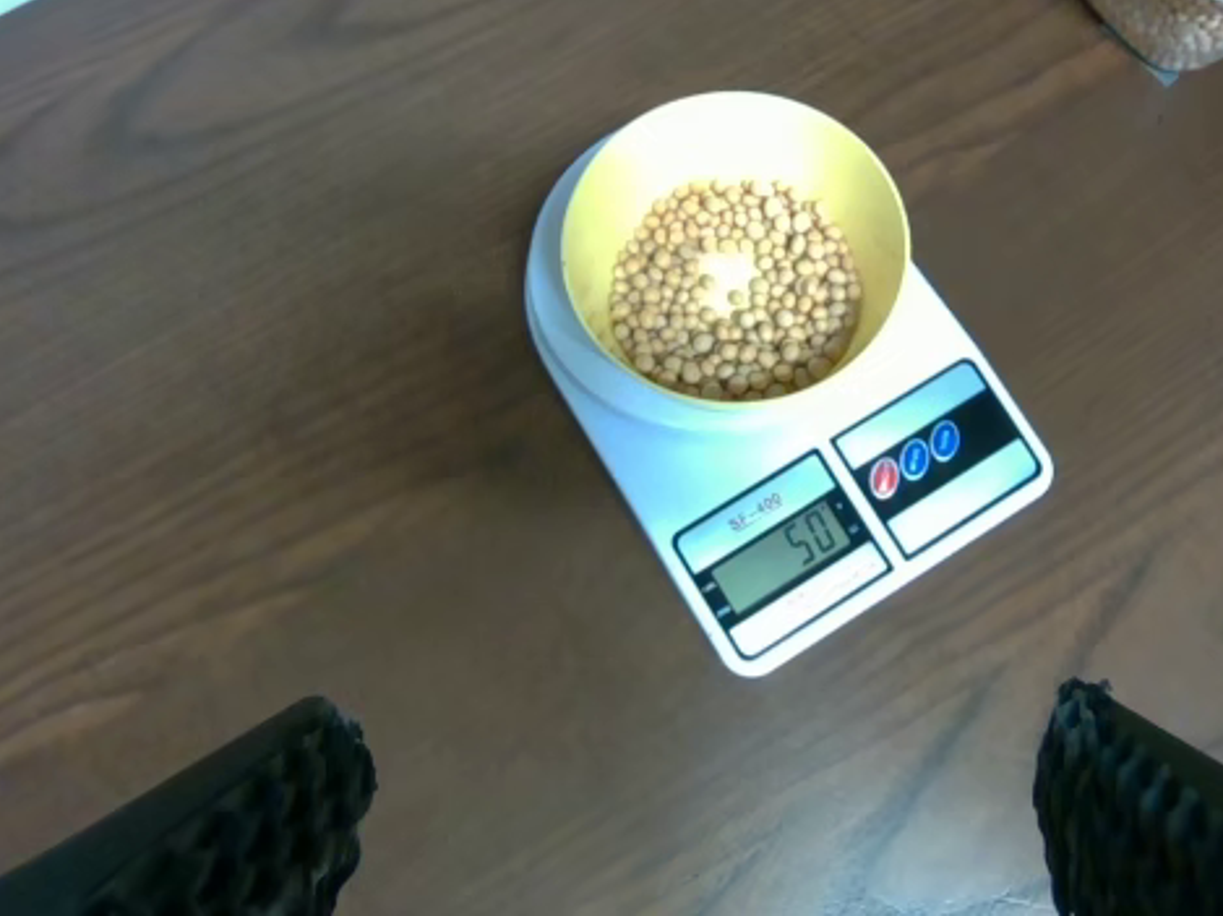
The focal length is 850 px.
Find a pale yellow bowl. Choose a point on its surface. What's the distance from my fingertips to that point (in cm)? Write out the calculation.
Where the fingertips would meet: pixel (696, 748), depth ≈ 9.5 cm
Pale yellow bowl: pixel (731, 137), depth ≈ 31.5 cm
Ahead = object depth - fingertip depth = 31.5 - 9.5 = 22.0 cm
Right of the fingertips ≈ 1.1 cm
Down from the fingertips ≈ -15.0 cm
Total distance = √(ahead² + right² + down²) = √(22.0² + 1.1² + (-15.0)²) = 26.6 cm
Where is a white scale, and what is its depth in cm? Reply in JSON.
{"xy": [807, 502], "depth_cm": 32.7}
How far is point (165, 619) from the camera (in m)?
0.337
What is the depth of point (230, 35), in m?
0.420
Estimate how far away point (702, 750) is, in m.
0.320
